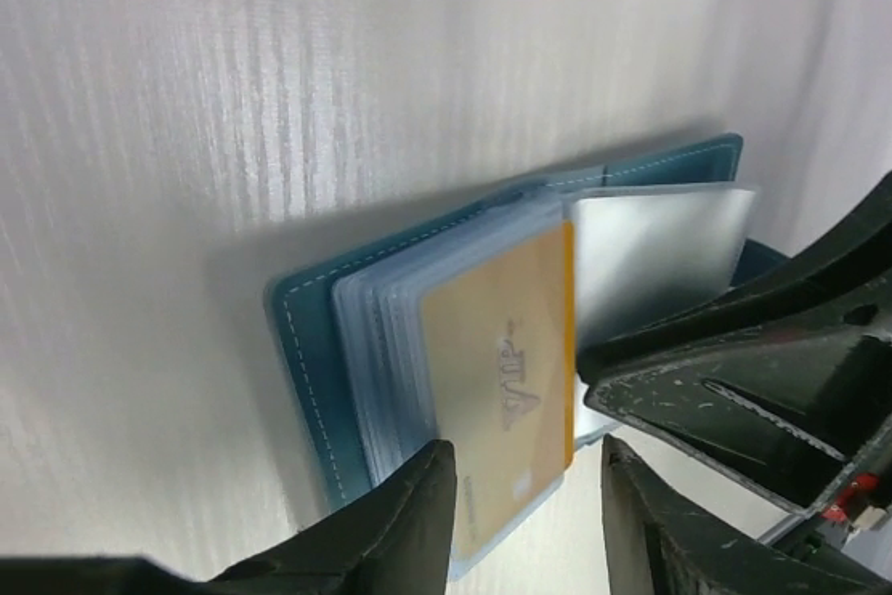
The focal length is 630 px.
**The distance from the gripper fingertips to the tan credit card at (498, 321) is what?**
approx. 3.3 cm

